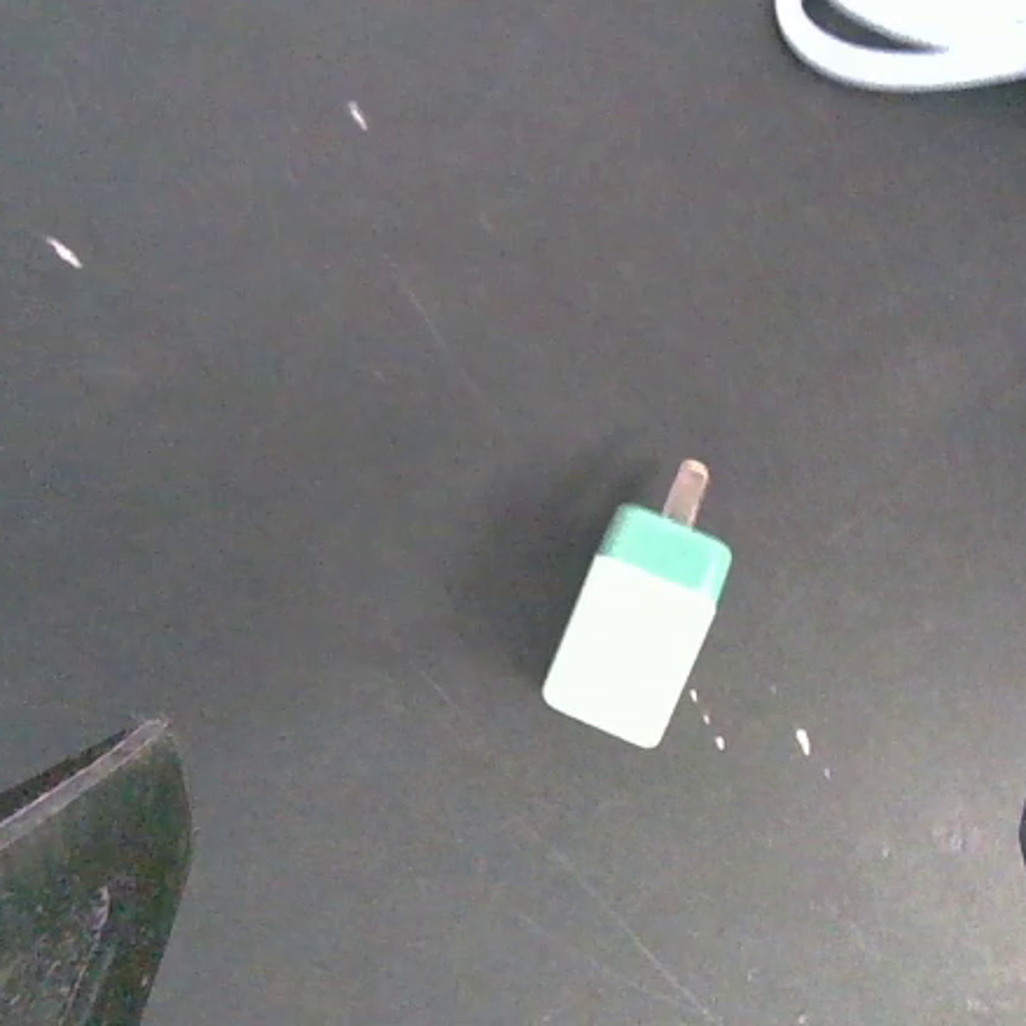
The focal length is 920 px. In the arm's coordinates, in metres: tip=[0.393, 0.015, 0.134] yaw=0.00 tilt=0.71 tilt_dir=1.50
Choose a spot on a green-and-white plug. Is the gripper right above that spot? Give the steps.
Green-and-white plug: at (639, 627)
Spot straight below the gripper: (581, 746)
Error right in the image ≈ 0.010 m
Error up in the image ≈ 0.025 m
Image right, in the arm's axes = (cos(yaw), sin(yaw)) = (cos(0.00), sin(0.00)) = (1.000, 0.000)
Image up, in the arm's axes = (-sin(yaw), cos(yaw)) = (0.000, 1.000)
Move = error right × image right + error up × image up = 0.010 × (1.000, 0.000) + 0.025 × (0.000, 1.000) = (0.010, 0.025) m
New position = tip + move = (0.393, 0.015) + (0.010, 0.025) = (0.403, 0.040) m
Distance to move = √(0.010² + 0.025²) = 0.027 m
Lined up (within 0.02 m)? 0.027 ≥ 0.02, so no
